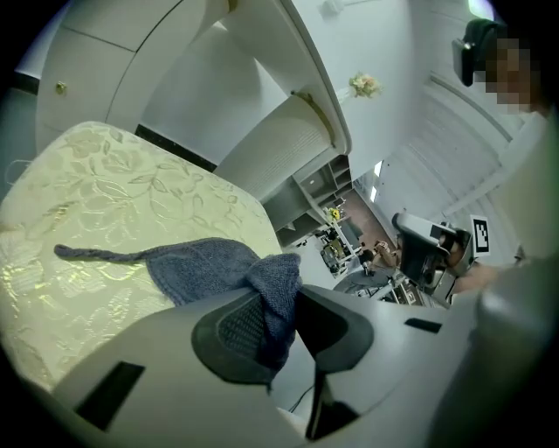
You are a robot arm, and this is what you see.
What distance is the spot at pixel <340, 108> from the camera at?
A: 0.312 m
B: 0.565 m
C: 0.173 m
A
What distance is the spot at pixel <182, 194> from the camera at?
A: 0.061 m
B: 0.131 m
B
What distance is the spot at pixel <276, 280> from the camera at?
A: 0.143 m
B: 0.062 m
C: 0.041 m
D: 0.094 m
D
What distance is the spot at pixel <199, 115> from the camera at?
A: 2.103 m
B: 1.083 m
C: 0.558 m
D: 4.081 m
C
